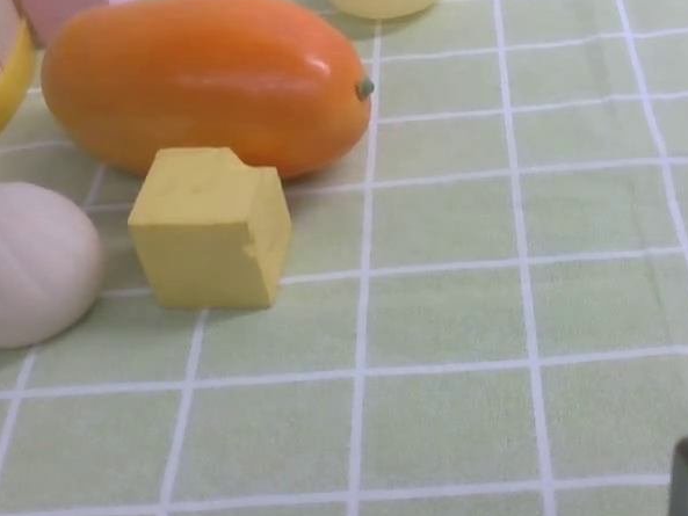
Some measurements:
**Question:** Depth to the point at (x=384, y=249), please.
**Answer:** Depth: 31.5 centimetres.

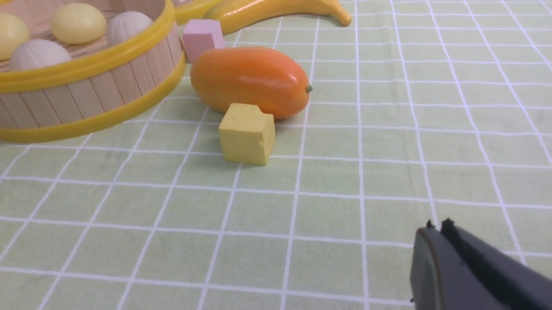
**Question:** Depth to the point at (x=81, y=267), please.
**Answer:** Depth: 25.8 centimetres.

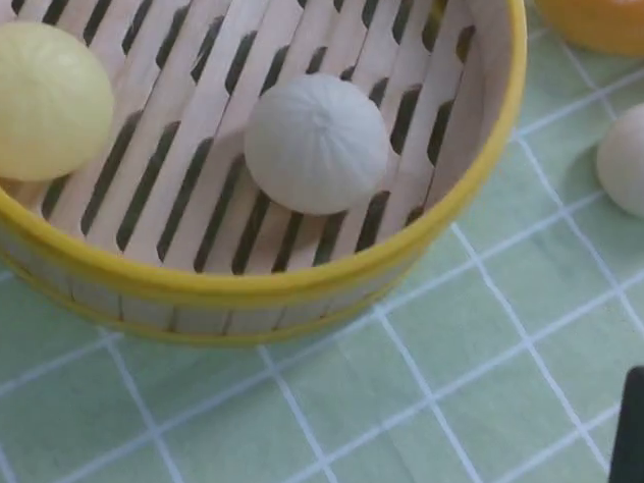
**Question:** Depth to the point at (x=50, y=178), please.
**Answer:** Depth: 30.8 centimetres.

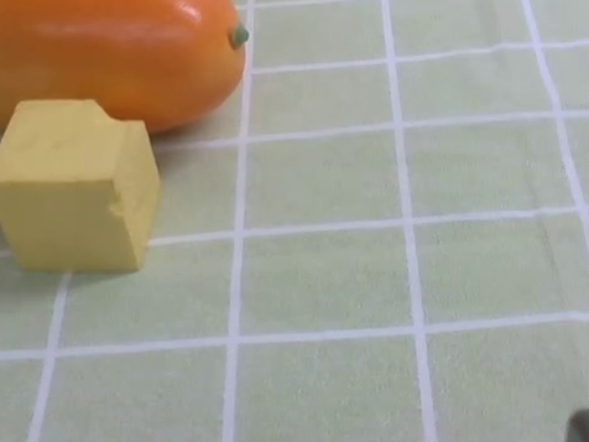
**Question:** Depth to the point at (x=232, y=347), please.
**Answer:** Depth: 28.3 centimetres.

